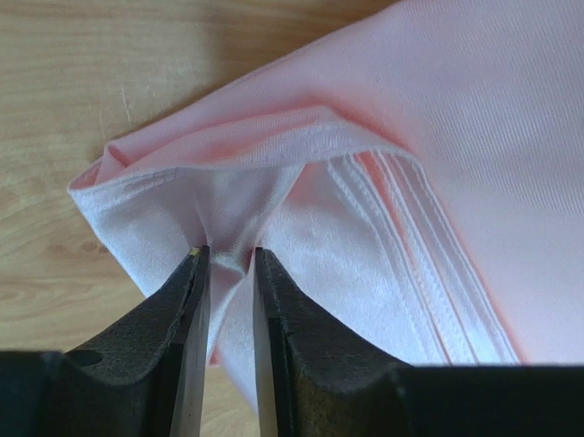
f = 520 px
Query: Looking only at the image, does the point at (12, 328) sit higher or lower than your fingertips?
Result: lower
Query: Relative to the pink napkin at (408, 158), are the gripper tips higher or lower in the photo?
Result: lower
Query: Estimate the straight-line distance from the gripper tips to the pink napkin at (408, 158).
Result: 2.3 inches
